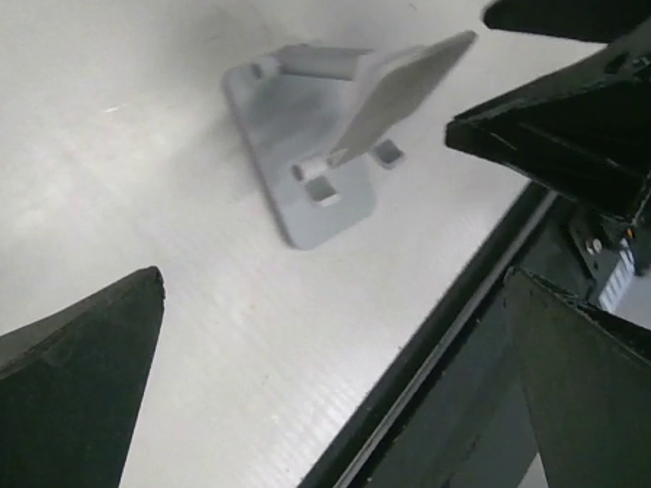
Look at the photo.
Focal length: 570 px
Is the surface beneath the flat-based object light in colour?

Yes, it is.

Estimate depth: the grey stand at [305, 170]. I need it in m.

Its depth is about 0.319 metres.

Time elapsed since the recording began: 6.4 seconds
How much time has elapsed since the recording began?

A total of 6.4 seconds has elapsed since the recording began.

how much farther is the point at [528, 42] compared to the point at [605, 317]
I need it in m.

Something like 0.341 metres.

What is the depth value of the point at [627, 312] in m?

It's roughly 0.536 metres from the lens.

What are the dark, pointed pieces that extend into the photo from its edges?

Gripper fingers

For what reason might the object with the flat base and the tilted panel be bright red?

The object is not bright red; it is grey.

